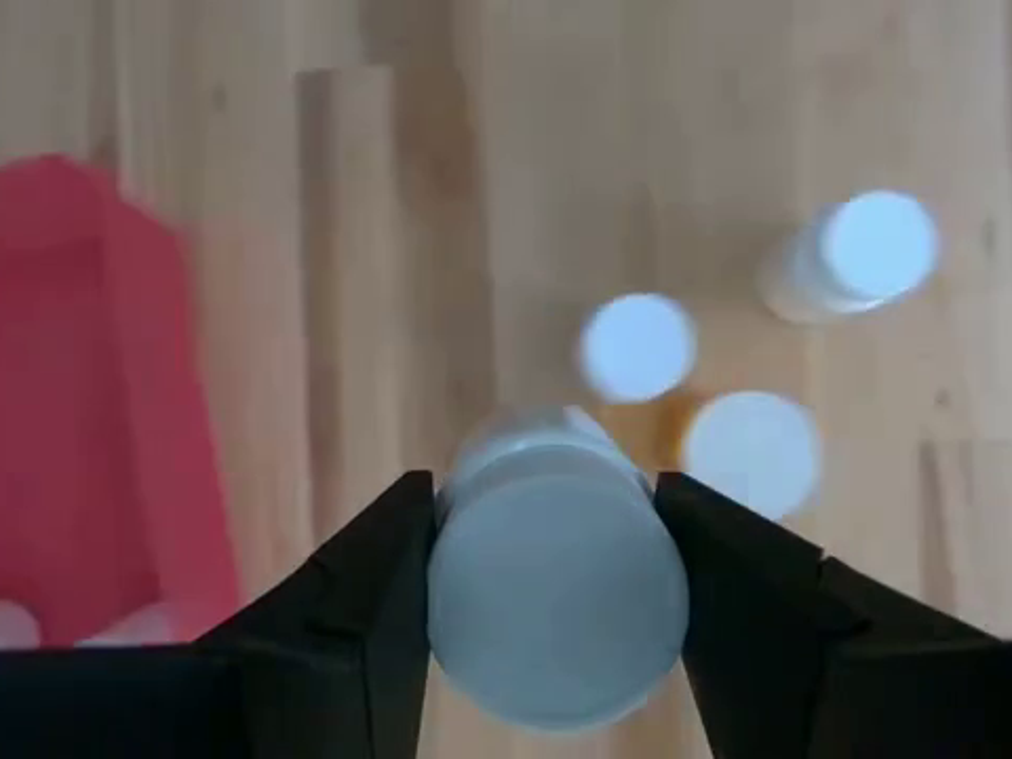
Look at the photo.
1. Which side of the frame should the arm head for if it wants to touch the pale pill bottle @ (854, 262): left or right?
right
2. Is it wrong to say that the pale pill bottle @ (854, 262) sits right of the white cap @ (635, 355) from the camera's point of view?
no
